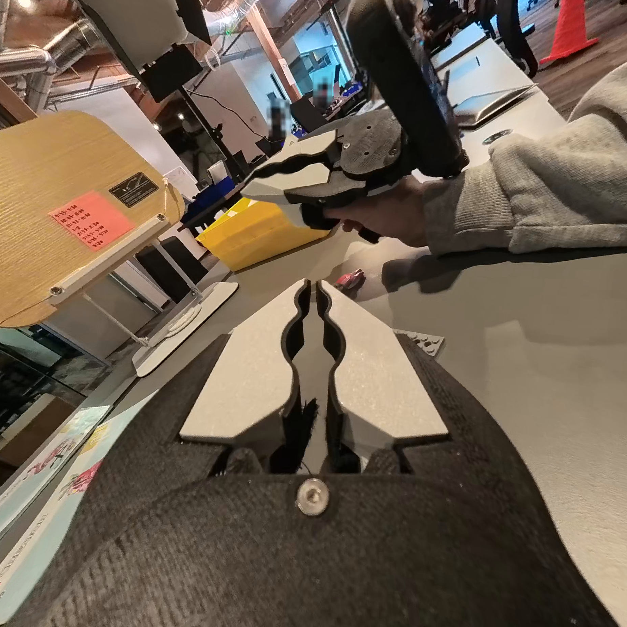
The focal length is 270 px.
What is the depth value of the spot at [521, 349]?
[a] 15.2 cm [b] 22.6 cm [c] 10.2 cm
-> a
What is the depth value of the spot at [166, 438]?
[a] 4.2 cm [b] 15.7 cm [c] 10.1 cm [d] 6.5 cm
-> d
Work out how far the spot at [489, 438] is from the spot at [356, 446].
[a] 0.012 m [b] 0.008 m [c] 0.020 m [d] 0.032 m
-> d
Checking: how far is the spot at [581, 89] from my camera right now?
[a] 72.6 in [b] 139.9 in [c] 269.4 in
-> a
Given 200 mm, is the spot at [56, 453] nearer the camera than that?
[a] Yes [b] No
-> b
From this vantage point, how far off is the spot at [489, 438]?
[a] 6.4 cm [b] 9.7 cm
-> a
